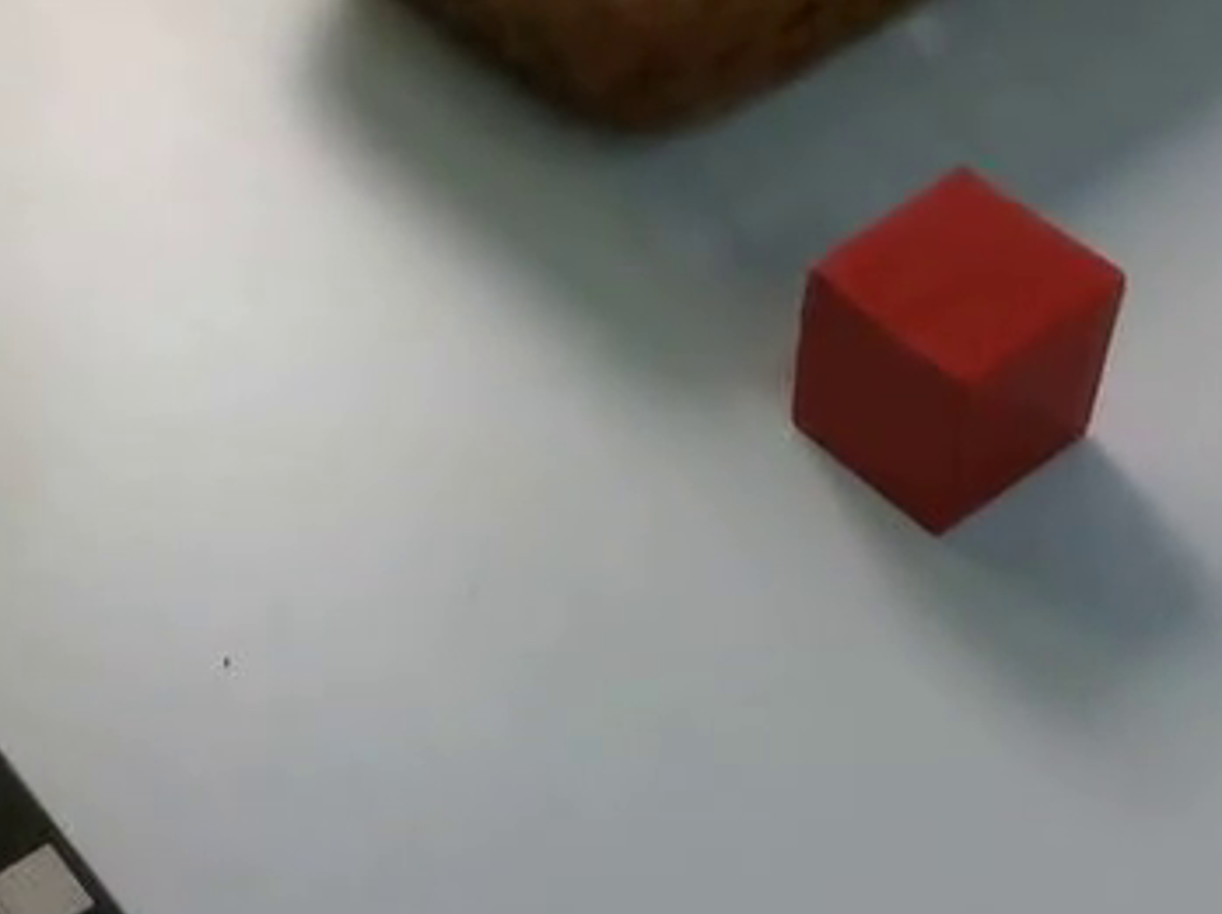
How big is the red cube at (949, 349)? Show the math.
True span ≈ 6.6 cm
Edges: (855, 468), (1050, 224)
Span in pixels = sqrt((1050 - 855)^2 + (468 - 224)^2) = 312 px
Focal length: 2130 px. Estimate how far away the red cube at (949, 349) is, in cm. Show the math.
Depth = focal length * true span / span in pixels = 2130 * 6.6 / 312 = 45.1 cm
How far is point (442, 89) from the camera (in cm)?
59.7
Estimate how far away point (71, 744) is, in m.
0.47
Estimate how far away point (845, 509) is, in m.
0.49
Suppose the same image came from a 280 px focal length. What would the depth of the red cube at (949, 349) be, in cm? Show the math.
Depth = focal length * true span / span in pixels = 280 * 6.6 / 312 = 5.9 cm
